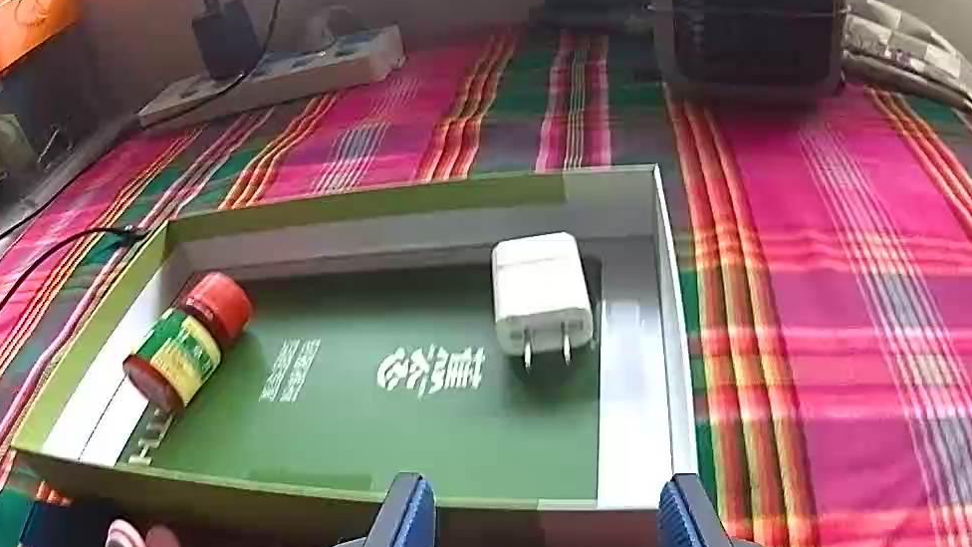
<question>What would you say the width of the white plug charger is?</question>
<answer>3 cm</answer>
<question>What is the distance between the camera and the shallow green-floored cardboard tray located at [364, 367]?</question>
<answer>22 cm</answer>
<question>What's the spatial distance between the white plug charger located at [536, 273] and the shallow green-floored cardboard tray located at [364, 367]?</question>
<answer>7 cm</answer>
